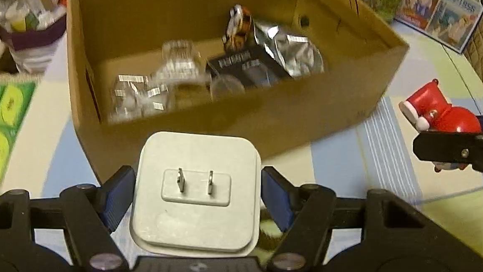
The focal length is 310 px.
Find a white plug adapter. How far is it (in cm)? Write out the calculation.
Pixel: (196, 205)
Edges: (135, 191), (260, 200)
Span in pixels = √((260 - 135)² + (200 - 191)²) = 125 px
Actual span ≈ 5.2 cm
Depth = focal length × actual span / span in pixels = 310 × 5.2 / 125 = 12.9 cm
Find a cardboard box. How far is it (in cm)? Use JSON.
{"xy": [147, 10], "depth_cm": 38.8}
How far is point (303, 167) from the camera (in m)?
0.331
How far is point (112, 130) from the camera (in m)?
0.204
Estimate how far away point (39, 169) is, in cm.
31.1
